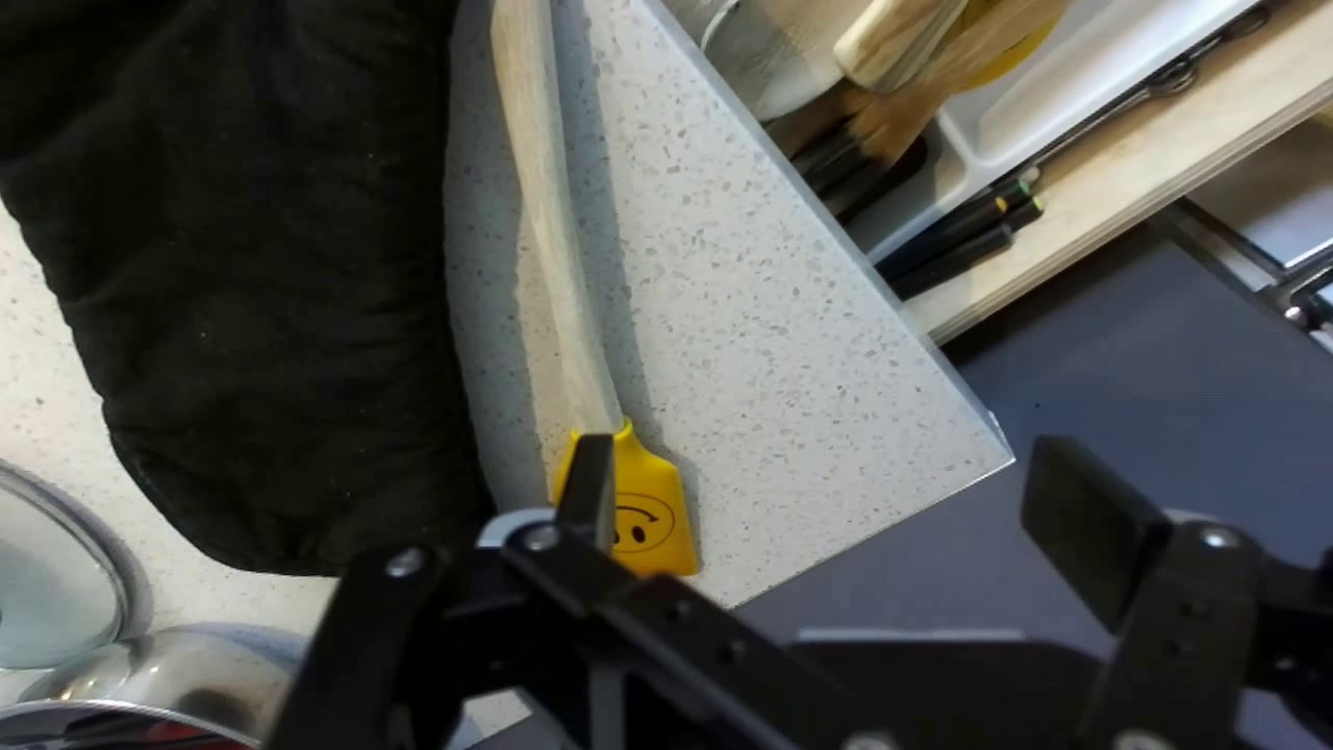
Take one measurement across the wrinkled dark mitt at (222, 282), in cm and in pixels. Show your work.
Physical span ≈ 13.2 cm
Edge pixels: (56, 295), (443, 265)
Span in the image = √((443 − 56)² + (295 − 265)²) = 388 px
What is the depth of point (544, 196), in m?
0.256
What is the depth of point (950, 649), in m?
0.094
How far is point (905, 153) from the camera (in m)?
0.381
